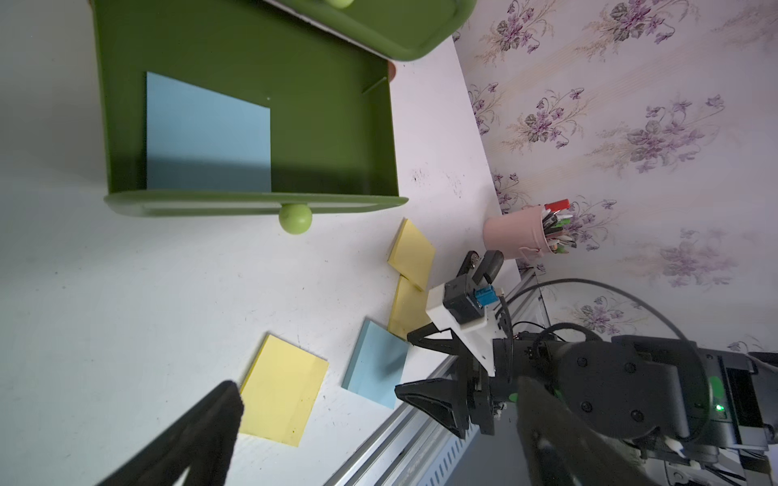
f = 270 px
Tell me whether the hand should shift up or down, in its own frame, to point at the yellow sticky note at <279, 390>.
down
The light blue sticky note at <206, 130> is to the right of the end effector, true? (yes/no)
No.
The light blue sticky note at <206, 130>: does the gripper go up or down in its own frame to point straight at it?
up
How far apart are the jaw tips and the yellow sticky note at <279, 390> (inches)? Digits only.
8.6
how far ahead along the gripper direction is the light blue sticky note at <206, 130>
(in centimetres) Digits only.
13.8
